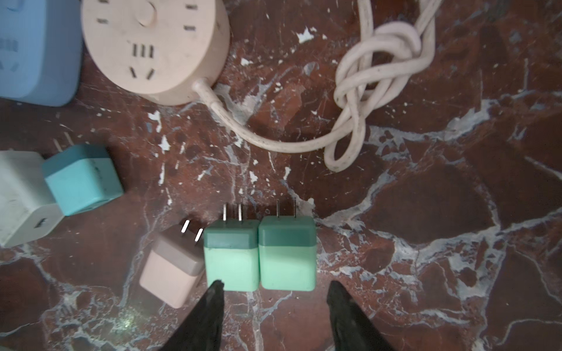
Should a gripper that must stay clear of the green plug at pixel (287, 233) avoid moving left from the pink round socket block at pixel (174, 267), as seen by the camera?
no
To centre the white adapter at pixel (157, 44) in the photo, should the camera be panned right or left?
left
With left and right reversed by mistake, which of the white adapter or the green plug would be picked as 'the one on the right'?
the white adapter
If the image is covered over from the top downward, is the green plug hidden before the white adapter?
no
Is a right pan the correct fix for the pink round socket block at pixel (174, 267) being off-centre?
no
Which side of the photo, bottom or top, should a crop start from so that the green plug disappears before the white adapter?
bottom
